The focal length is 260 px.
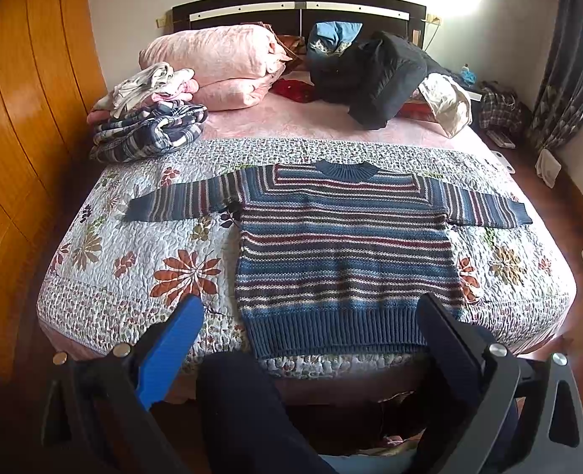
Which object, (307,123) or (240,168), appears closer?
(240,168)

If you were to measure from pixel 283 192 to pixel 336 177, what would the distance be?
16.6 centimetres

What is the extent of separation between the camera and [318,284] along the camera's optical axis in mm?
523

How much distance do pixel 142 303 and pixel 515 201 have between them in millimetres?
1163

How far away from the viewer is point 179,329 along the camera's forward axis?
91 mm

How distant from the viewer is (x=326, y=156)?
2.616 feet

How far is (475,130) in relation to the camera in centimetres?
188.0

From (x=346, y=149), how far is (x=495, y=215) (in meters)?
0.55

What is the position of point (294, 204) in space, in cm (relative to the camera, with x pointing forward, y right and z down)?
(64.8, 0.8, -8.1)

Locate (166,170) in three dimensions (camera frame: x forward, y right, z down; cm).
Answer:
(77.2, -42.0, -21.7)

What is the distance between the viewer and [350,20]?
1373mm

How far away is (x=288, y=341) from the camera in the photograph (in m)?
0.44

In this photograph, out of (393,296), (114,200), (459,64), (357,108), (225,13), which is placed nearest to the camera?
(393,296)

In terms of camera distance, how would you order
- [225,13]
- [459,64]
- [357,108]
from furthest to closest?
1. [459,64]
2. [225,13]
3. [357,108]

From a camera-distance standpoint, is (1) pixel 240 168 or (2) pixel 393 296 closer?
(2) pixel 393 296

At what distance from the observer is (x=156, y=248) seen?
1.919ft

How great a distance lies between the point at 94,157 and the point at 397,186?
3.979ft

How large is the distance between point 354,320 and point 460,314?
0.735 feet

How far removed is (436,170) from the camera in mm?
744

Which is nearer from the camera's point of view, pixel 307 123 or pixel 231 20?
pixel 307 123

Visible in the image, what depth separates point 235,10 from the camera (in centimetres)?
131.4

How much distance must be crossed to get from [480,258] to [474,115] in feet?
6.72

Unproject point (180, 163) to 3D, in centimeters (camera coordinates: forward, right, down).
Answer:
(79.8, -38.1, -24.5)
